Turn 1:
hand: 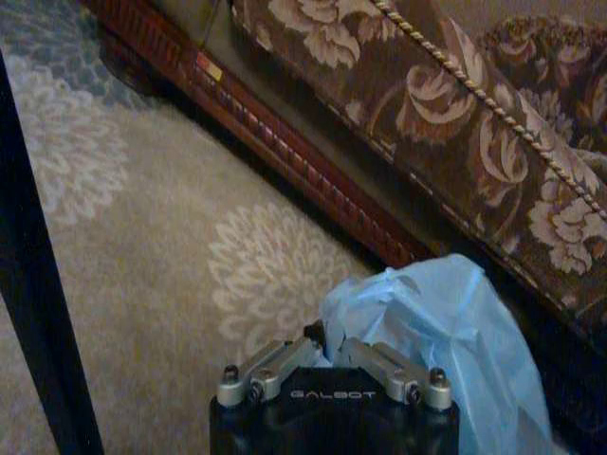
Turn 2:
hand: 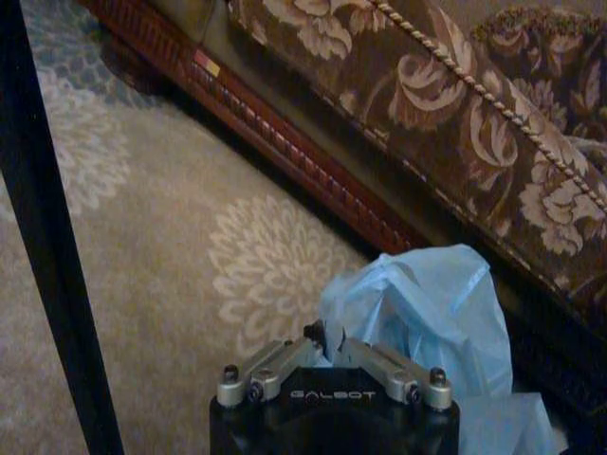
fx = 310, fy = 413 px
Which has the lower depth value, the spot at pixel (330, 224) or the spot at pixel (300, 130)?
The nearer one is the spot at pixel (300, 130).
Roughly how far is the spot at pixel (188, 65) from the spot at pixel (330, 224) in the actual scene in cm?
Approximately 47.2 centimetres.
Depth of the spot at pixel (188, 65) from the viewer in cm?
Approximately 67.6 centimetres.
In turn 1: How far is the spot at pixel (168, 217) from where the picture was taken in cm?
56.6 centimetres from the camera.
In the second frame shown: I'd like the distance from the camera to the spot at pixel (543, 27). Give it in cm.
About 110.2 centimetres from the camera.
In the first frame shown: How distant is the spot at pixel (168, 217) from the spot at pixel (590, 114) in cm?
approx 146.0 centimetres
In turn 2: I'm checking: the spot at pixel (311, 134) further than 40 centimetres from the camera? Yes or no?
Yes.
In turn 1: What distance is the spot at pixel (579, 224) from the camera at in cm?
Depth: 62.6 centimetres.
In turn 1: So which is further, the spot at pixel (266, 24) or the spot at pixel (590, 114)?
The spot at pixel (590, 114), it's more distant.
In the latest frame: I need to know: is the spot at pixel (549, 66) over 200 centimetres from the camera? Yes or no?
No.
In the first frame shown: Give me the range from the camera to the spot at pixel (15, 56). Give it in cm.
56.2 centimetres or so.
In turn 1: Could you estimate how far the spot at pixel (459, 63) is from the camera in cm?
55.4 centimetres or so.
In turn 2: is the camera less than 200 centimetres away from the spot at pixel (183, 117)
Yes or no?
Yes.
